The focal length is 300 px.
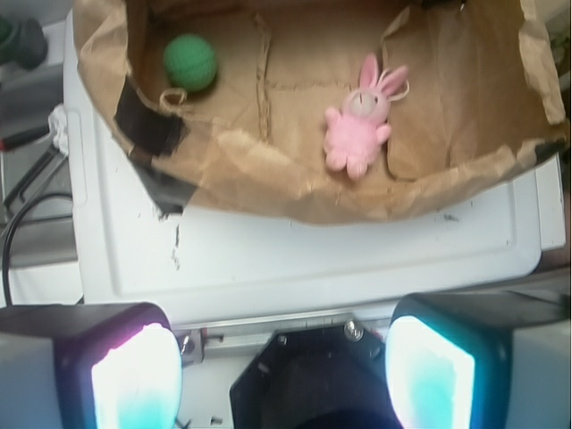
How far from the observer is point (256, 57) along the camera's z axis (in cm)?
24.5

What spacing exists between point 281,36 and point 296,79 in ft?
0.130

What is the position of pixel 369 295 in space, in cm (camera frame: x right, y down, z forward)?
(8.1, 6.3, 24.2)

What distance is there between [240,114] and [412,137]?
0.465 ft

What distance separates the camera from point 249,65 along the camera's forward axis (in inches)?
9.64

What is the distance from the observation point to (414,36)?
0.783 ft

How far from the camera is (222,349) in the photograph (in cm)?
24.5

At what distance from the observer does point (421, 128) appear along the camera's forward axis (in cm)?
23.6

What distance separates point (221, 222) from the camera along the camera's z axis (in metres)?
0.251

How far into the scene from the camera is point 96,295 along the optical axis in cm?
25.0

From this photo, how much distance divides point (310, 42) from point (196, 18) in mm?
101

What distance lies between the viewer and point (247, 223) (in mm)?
250

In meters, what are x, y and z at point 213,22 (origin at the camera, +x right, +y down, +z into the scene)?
(-0.051, -0.169, 0.245)

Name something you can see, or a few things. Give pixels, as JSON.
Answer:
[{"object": "bag", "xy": [294, 193]}, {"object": "green ball", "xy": [190, 63]}]
